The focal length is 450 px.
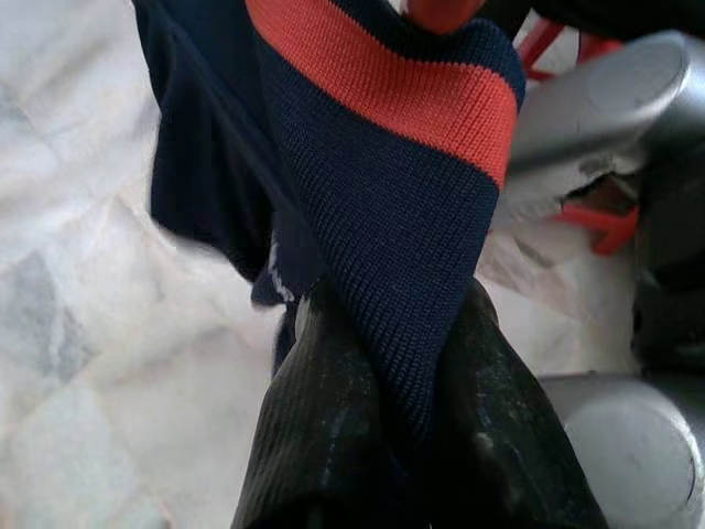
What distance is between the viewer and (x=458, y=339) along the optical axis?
64 millimetres

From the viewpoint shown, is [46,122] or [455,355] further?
[46,122]

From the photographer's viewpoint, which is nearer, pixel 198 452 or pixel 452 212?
pixel 452 212

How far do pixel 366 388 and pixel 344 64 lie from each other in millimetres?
53

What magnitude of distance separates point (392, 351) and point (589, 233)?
3.293ft

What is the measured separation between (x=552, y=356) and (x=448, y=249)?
2.913 feet

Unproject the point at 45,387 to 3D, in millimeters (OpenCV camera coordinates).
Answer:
(-549, 213, 782)

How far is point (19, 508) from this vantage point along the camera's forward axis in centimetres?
73.0

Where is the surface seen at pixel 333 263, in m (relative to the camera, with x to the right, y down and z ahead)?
(-0.004, 0.000, 0.068)

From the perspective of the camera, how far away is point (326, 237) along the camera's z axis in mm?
70

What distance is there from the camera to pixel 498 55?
0.232 feet

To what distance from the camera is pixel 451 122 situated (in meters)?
0.071

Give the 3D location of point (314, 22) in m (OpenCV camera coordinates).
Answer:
(-0.007, -0.043, 0.078)

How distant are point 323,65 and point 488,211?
0.124ft

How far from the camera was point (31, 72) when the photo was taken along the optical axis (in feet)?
3.071

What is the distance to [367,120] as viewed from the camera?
0.074 meters

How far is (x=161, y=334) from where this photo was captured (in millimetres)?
824

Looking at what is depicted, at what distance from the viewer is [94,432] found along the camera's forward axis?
76.8 cm

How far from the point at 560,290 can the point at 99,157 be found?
3.207 feet
